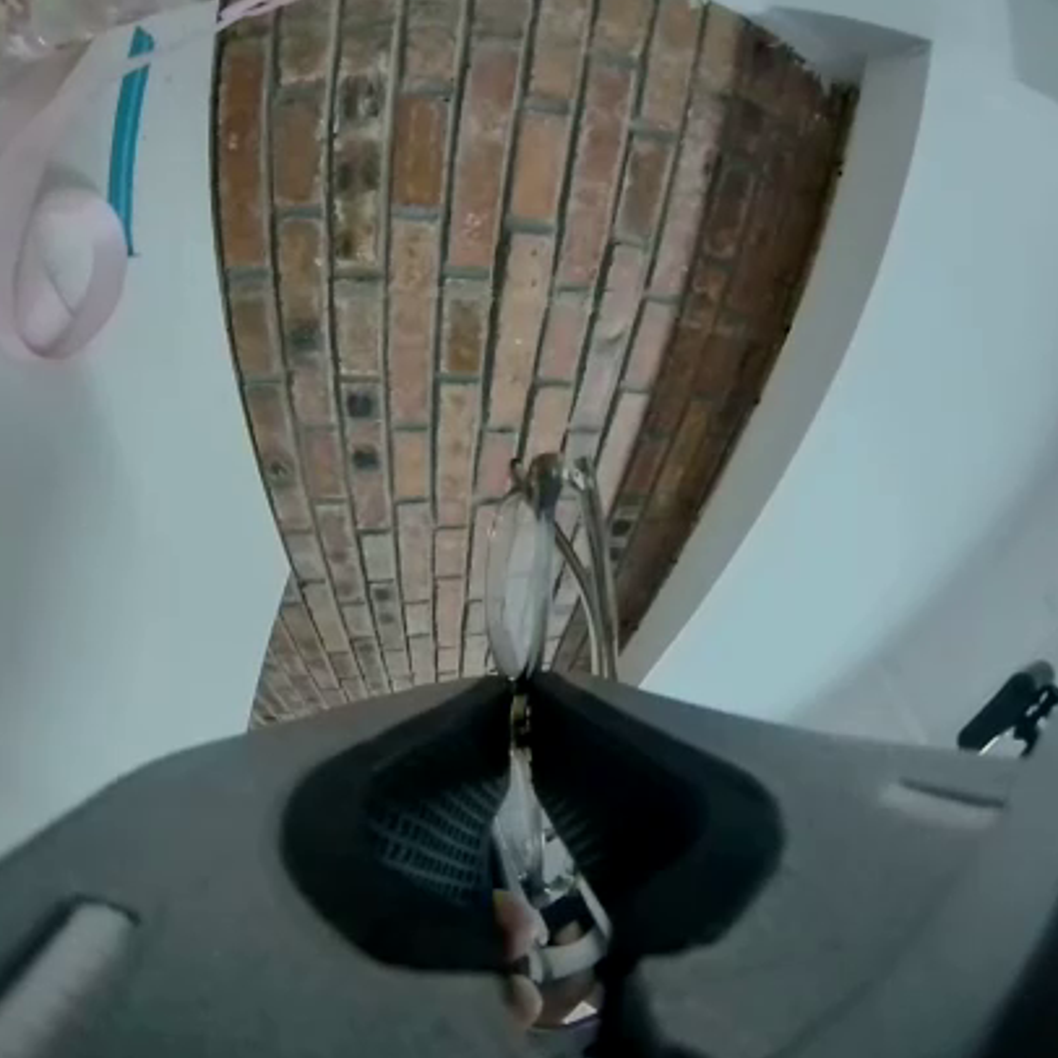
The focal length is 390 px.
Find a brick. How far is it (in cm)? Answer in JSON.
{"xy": [532, 251], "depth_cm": 38.0}
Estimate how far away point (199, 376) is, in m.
0.31
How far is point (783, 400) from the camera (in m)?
0.46
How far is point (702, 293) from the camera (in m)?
0.44
